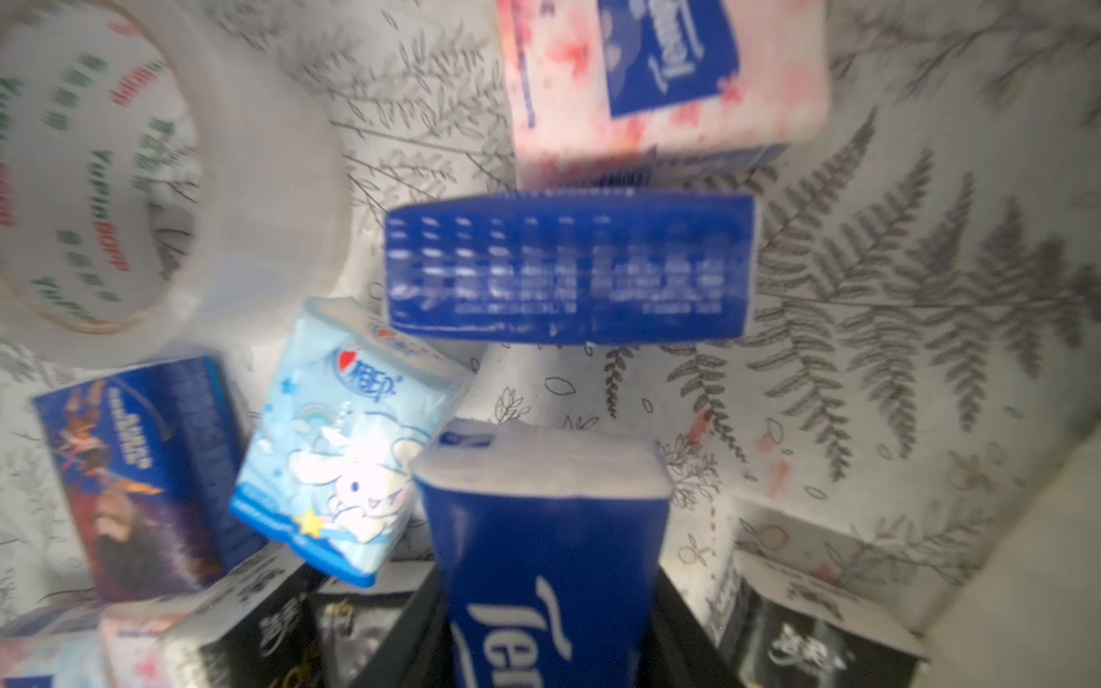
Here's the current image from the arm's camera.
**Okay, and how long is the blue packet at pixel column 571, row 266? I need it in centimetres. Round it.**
7 cm

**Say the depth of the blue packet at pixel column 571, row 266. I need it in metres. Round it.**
0.08 m

